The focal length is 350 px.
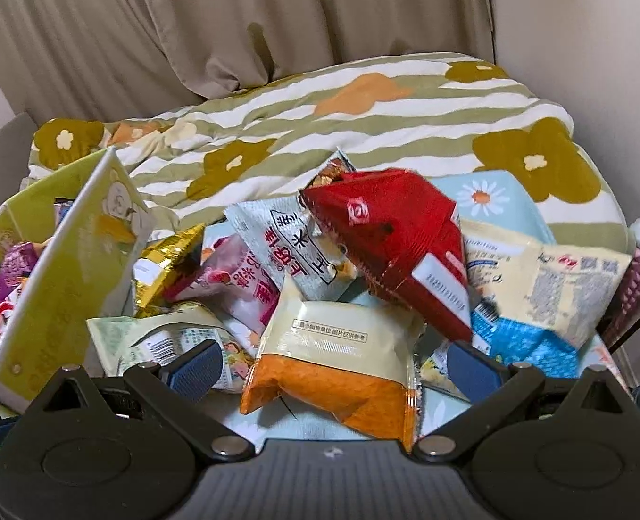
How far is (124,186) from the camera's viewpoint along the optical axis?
349 mm

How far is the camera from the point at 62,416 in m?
0.05

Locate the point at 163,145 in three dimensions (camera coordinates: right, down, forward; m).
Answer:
(-0.493, -0.360, 0.990)

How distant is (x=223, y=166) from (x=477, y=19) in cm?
109.1

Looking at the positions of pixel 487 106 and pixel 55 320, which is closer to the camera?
pixel 55 320

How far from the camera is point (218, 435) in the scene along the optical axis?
61 mm

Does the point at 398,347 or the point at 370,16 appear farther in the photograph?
the point at 370,16

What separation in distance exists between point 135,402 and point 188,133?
1.07 metres

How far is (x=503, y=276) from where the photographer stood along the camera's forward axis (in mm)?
174

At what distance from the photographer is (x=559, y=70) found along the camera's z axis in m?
0.74

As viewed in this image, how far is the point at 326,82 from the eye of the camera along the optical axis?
3.183 feet

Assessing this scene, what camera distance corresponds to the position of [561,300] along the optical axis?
0.15 metres

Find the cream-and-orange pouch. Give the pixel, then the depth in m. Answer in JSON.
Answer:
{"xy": [336, 361], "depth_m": 0.189}

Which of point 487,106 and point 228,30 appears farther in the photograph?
point 228,30

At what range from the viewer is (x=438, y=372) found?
197 millimetres

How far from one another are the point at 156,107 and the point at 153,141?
0.47 m

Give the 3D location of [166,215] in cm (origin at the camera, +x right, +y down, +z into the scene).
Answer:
(-35.3, -10.3, 74.9)

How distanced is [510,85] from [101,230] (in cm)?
98.1
